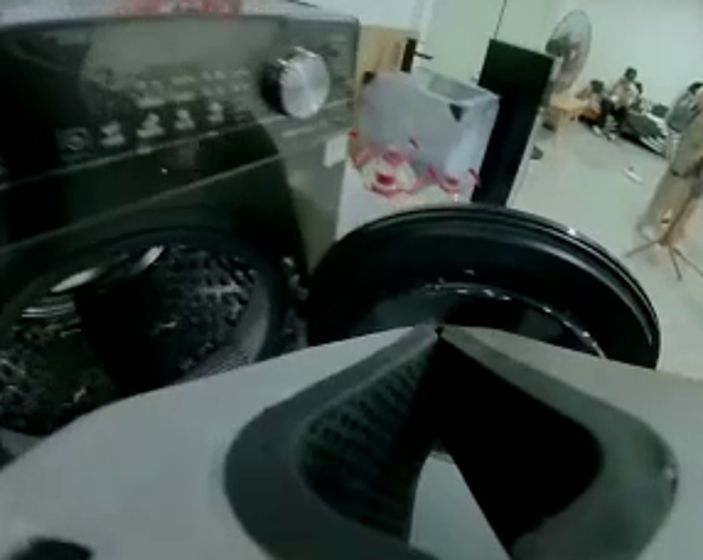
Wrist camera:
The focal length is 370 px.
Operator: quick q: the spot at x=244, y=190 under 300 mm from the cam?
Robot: nope
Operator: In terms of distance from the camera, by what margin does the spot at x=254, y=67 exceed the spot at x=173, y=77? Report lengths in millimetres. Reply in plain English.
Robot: Along the optical axis, the spot at x=254, y=67 is offset behind the spot at x=173, y=77 by 44 mm.
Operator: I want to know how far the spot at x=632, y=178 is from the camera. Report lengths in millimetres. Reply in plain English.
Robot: The photo places the spot at x=632, y=178 at a depth of 3018 mm.
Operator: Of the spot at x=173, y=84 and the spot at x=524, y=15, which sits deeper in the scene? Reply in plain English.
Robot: Comparing the spot at x=524, y=15 and the spot at x=173, y=84, the more distant object is the spot at x=524, y=15.
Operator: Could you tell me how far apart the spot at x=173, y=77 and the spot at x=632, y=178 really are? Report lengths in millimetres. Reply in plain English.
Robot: Going straight from the spot at x=173, y=77 to the spot at x=632, y=178 covers 4156 mm.
